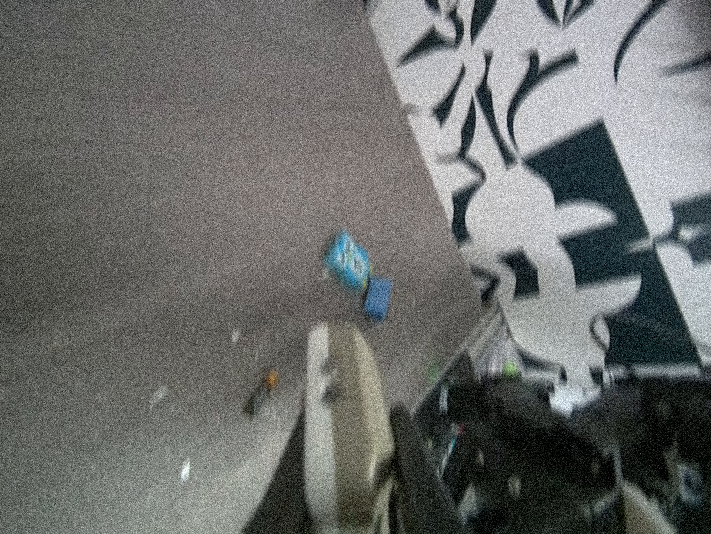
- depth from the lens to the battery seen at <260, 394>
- 12 inches
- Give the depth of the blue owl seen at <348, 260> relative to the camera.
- 16 inches
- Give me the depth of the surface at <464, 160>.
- 26 inches
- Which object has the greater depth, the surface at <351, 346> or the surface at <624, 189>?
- the surface at <624, 189>
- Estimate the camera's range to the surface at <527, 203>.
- 24 inches
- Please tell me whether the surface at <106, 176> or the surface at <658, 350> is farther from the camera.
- the surface at <658, 350>
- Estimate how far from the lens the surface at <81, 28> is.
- 11 inches
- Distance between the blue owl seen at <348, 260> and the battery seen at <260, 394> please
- 7 inches
